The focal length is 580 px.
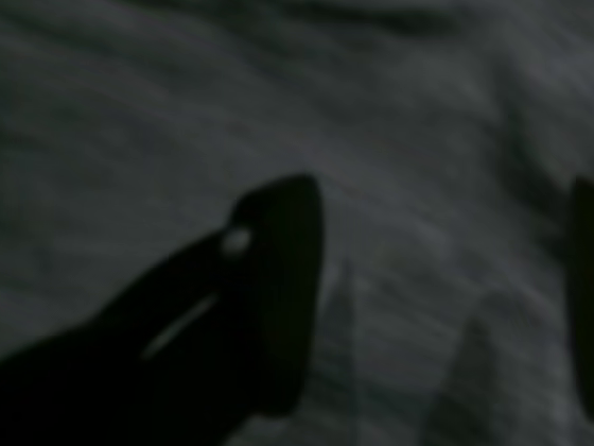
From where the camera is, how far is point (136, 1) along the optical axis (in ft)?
0.51

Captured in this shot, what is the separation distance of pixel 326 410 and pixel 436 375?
0.080ft

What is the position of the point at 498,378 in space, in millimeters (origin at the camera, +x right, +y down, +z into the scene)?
(42, 33, 116)

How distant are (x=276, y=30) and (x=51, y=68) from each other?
0.05 meters

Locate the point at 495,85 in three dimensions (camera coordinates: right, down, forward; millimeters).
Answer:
(48, -34, 135)

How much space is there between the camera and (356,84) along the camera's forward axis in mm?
142

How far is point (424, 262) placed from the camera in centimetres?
12.9

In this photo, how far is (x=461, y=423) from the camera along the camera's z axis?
0.12m

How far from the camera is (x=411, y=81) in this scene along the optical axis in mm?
140

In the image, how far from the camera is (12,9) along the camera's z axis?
0.16 metres

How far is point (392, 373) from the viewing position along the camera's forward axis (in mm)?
123

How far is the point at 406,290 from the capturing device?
12.8cm

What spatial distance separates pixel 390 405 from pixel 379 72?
0.256 feet

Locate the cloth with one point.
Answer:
[79,72]

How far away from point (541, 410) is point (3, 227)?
122 mm
